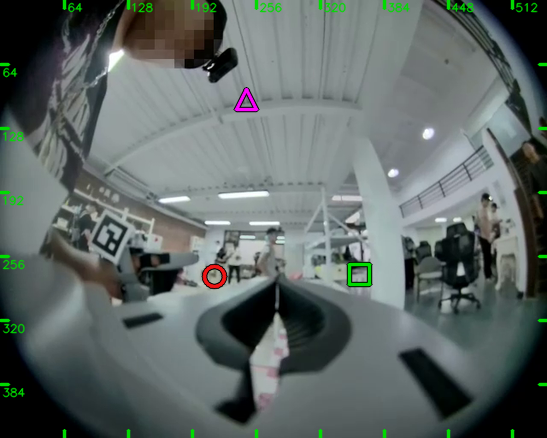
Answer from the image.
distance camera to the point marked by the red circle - 3.2 meters
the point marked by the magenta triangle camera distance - 1.2 meters
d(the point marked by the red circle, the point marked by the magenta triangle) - 4.0 meters
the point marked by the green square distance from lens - 1.2 meters
